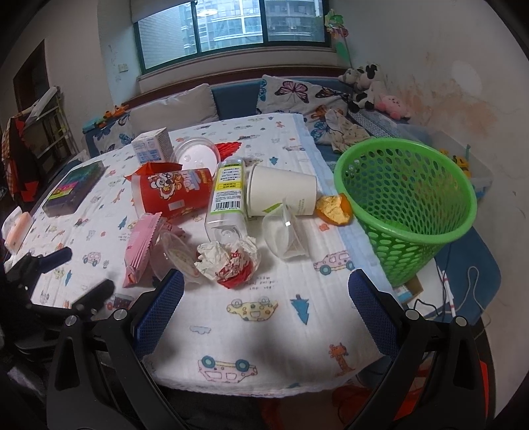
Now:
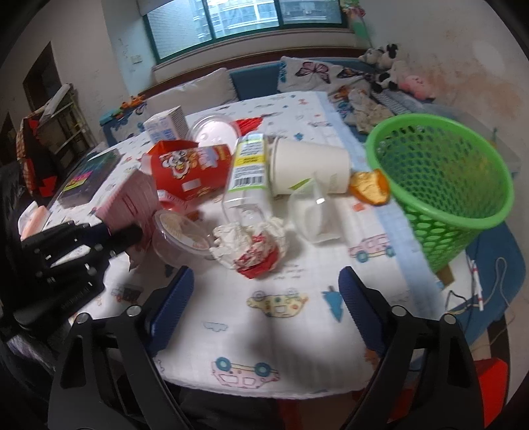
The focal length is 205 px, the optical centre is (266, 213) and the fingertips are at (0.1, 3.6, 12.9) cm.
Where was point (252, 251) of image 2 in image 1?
[230, 265]
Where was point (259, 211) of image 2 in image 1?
[236, 231]
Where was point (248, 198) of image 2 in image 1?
[226, 220]
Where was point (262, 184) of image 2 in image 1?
[238, 208]
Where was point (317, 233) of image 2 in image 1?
[285, 250]
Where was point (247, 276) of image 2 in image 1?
[226, 286]
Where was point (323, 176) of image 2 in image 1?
[292, 201]
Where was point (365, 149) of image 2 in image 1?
[334, 173]
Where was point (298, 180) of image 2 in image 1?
[270, 204]
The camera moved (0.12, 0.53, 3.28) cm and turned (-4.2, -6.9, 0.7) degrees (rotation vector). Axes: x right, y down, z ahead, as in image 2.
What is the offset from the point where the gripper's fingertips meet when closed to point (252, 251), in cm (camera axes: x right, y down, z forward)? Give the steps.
Same point in image 1: (230, 265)
Lens distortion: small
Corrected for the turn = (230, 265) rotated by (4.2, 6.9, -0.7) degrees = (256, 249)
Disparity in x = 256 - 252 = 4 px, too small to triangulate
Estimated depth ~ 15.1 cm
Right of the camera = (x - centre x) * depth / focal length = (252 - 266) * 15.1 / 205 = -1.0 cm
Down from the camera = (y - centre y) * depth / focal length = (251 - 213) * 15.1 / 205 = 2.8 cm
From the fingertips = (right, down, depth) - fingertips = (-1.0, 2.8, 15.1) - (0.1, 3.6, 12.9) = (-1.1, -0.8, 2.2) cm
If I closed now, would that point be between the fingertips? no
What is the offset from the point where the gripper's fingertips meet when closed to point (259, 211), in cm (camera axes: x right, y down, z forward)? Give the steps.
Same point in image 1: (236, 231)
Lens distortion: small
Corrected for the turn = (236, 231) rotated by (4.2, 6.9, -0.7) degrees = (261, 216)
Disparity in y = 216 - 211 = 5 px, too small to triangulate
Estimated depth ~ 17.4 cm
Right of the camera = (x - centre x) * depth / focal length = (259 - 266) * 17.4 / 205 = -0.6 cm
Down from the camera = (y - centre y) * depth / focal length = (211 - 213) * 17.4 / 205 = -0.2 cm
From the fingertips = (right, down, depth) - fingertips = (-0.6, -0.2, 17.4) - (0.1, 3.6, 12.9) = (-0.7, -3.8, 4.5) cm
If I closed now, would that point be between the fingertips? no
